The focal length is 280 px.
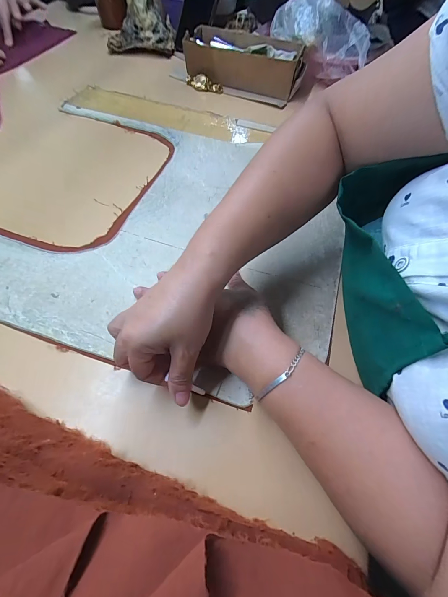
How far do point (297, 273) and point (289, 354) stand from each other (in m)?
0.139

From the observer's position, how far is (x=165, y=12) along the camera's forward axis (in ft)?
2.097

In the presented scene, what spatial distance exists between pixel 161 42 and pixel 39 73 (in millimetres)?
268

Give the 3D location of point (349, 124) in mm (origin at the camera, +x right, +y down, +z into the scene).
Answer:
(103, -142, 232)

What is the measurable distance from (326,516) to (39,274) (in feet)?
1.183

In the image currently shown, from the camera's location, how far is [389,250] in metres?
0.224

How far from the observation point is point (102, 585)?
108 mm

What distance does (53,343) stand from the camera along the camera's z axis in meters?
0.281

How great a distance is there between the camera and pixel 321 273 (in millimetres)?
333

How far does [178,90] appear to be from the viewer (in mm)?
581

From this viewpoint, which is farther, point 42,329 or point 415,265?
point 42,329

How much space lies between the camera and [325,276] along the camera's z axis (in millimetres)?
332

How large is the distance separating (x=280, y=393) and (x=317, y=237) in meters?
0.222

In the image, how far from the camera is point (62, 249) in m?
0.341

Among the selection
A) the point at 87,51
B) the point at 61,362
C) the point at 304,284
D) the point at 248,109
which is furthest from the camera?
the point at 87,51

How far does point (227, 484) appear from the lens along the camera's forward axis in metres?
0.229

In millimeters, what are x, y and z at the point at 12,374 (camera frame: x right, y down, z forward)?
(-197, 71, 264)

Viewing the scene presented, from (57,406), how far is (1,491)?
0.135 metres

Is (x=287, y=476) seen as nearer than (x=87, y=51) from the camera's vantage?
Yes

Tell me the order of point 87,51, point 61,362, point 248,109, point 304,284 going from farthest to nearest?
point 87,51
point 248,109
point 304,284
point 61,362

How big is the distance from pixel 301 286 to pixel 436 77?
0.199 m

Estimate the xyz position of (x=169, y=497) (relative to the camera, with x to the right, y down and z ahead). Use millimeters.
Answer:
(-38, 138, 197)
